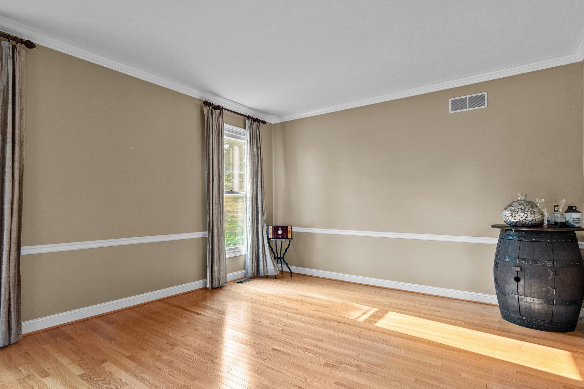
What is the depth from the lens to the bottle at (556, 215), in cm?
309.0
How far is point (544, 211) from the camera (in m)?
3.227
